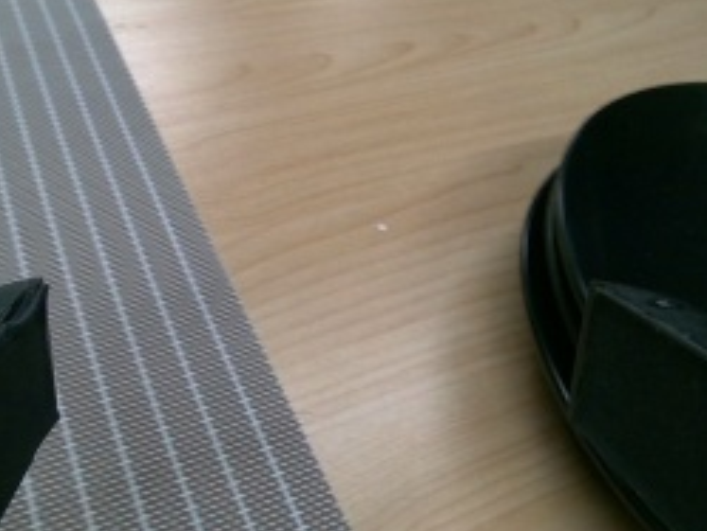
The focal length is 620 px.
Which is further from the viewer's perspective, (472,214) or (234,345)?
(472,214)

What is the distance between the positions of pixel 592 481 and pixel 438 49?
225 mm

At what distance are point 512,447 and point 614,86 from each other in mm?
230

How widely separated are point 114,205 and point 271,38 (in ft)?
0.45

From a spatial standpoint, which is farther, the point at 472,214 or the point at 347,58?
the point at 347,58

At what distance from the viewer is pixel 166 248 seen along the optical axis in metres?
0.21

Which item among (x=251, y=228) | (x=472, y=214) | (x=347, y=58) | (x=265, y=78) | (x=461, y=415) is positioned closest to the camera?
(x=461, y=415)

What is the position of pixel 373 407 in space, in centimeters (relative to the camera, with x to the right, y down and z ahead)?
(0.5, 4.4, 19.4)

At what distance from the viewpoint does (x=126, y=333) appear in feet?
0.61

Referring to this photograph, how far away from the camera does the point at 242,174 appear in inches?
9.50

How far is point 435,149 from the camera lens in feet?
0.92

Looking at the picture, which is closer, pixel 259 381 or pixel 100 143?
pixel 259 381

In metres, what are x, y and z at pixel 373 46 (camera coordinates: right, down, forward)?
(0.009, -0.112, 0.321)

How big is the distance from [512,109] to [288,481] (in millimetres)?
218

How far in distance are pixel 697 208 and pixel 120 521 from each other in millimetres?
230

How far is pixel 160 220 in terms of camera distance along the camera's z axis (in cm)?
21.6

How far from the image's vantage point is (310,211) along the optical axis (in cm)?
23.8

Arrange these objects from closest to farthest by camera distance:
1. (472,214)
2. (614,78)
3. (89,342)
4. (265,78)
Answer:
(89,342) < (472,214) < (265,78) < (614,78)

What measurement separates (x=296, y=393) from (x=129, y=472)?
0.06 m

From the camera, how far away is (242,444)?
0.17m

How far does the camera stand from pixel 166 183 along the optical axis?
228mm

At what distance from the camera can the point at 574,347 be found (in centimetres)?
18.7

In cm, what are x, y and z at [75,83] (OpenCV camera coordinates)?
(-11.9, -7.8, 25.0)
